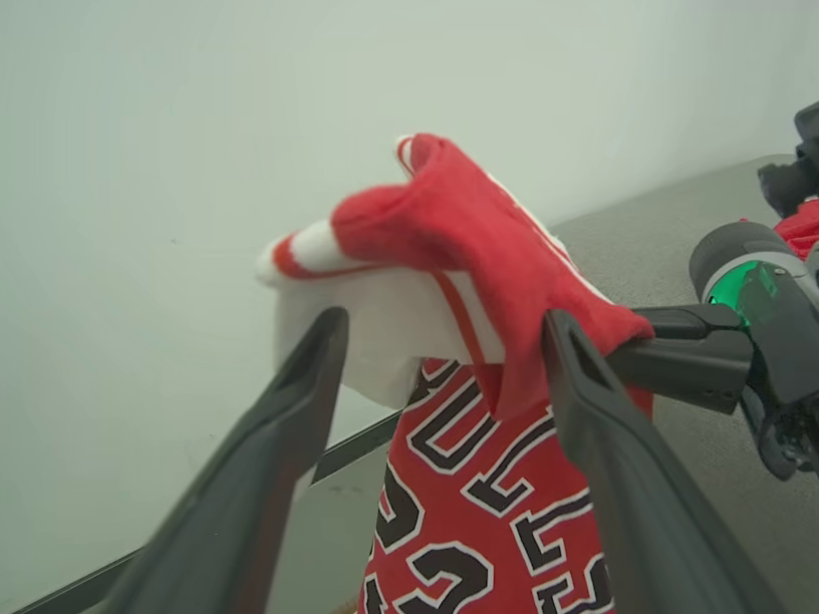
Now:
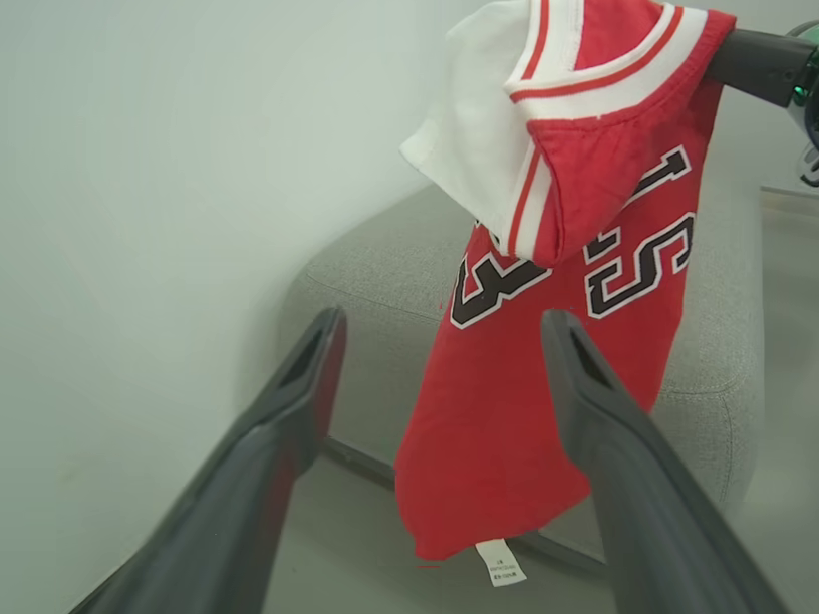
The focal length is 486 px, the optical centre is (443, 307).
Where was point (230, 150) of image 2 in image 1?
[471, 144]
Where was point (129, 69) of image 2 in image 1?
[421, 68]
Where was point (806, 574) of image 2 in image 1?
out of view
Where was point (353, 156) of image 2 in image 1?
[565, 165]
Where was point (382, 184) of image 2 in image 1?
[583, 196]
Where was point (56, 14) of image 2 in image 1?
[386, 20]
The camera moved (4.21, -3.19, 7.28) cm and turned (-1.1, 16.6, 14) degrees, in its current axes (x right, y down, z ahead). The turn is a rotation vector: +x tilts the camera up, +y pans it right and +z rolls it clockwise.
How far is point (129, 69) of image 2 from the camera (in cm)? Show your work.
Match in image 1: (421, 68)
Lens distortion: too large to triangulate
Depth by eye ≈ 42.6 cm
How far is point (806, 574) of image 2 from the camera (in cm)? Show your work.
Match in image 1: out of view, so can't triangulate
Depth by eye ≈ 60.4 cm
